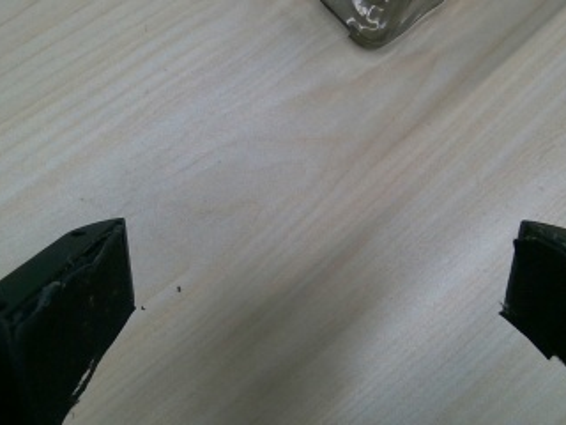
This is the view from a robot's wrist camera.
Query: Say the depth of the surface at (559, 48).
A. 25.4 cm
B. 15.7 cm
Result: B.
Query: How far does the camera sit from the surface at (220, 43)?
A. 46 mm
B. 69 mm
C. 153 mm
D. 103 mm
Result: C.
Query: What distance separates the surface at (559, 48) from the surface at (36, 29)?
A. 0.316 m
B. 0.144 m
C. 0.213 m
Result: C.
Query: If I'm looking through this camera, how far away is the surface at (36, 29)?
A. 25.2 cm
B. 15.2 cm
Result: B.
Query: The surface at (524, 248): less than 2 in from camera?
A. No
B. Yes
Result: A.
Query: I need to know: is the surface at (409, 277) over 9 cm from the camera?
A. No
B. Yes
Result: B.
